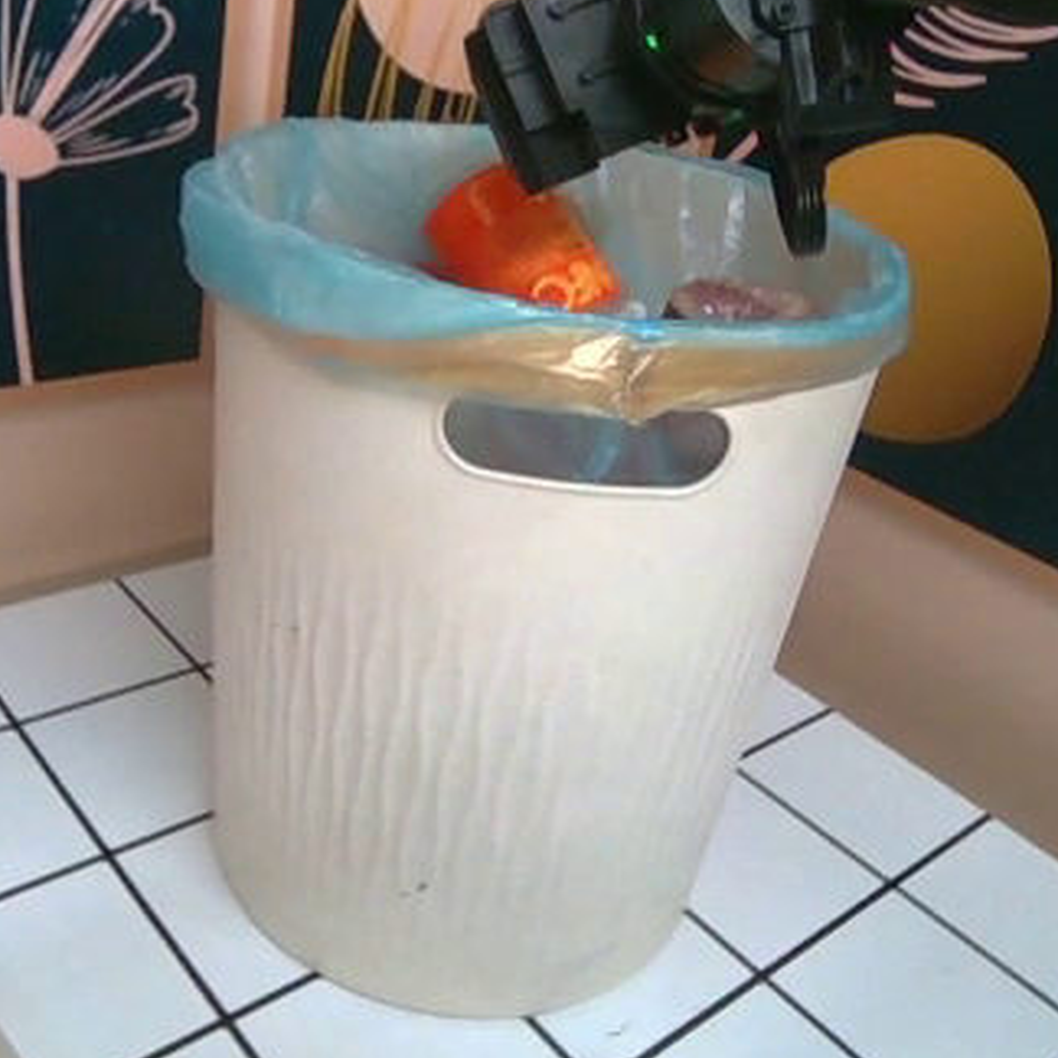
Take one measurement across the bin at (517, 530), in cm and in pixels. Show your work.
Physical size ~ 21.3 cm
Opposite edges: (218, 557), (798, 591)
Size in pixels = sqrt((798 - 218)**2 + (591 - 557)**2) = 581 px
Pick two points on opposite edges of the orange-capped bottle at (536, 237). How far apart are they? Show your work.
Physical size ~ 6.8 cm
Opposite edges: (433, 212), (597, 253)
Size in pixels = sqrt((597 - 433)**2 + (253 - 212)**2) = 169 px
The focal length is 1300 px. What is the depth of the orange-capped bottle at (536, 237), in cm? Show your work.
Distance from the camera = focal length * physical size / size in pixels = 1300 * 6.8 / 169 = 52.3 cm
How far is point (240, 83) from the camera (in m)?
0.730
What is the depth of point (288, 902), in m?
0.506
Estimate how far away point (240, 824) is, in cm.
52.3
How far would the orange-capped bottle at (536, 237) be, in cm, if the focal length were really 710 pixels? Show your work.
Distance from the camera = focal length * physical size / size in pixels = 710 * 6.8 / 169 = 28.6 cm
